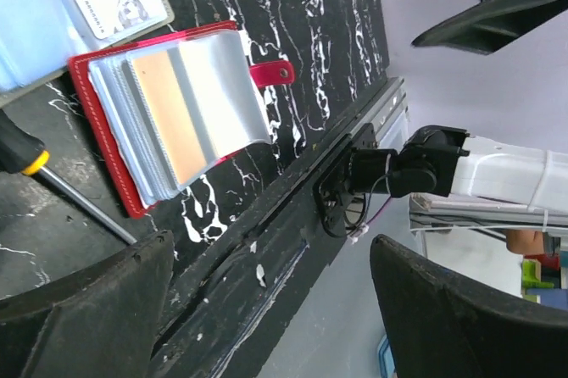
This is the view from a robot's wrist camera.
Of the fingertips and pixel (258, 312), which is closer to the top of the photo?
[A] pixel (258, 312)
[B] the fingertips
[B] the fingertips
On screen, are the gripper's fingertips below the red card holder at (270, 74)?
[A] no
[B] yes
[B] yes
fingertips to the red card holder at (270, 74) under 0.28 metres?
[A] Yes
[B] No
[A] Yes
